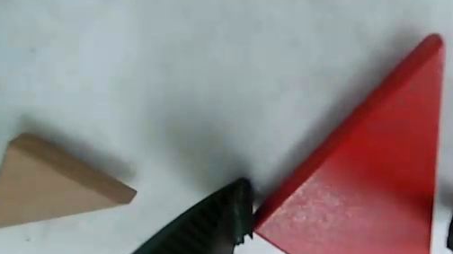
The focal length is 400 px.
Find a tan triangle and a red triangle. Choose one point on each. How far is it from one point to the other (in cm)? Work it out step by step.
Tan triangle: at (50, 184), depth: about 12.4 cm
Red triangle: at (374, 220), depth: about 12.8 cm
Gap across the image: about 10.0 cm
Depth gap = 12.8 - 12.4 = 0.4 cm
Total distance = sqrt(gap across the image^2 + depth gap^2) = sqrt(10.0^2 + 0.4^2) = 10.0 cm
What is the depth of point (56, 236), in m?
0.143
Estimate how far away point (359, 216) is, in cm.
12.7
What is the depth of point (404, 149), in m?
0.118
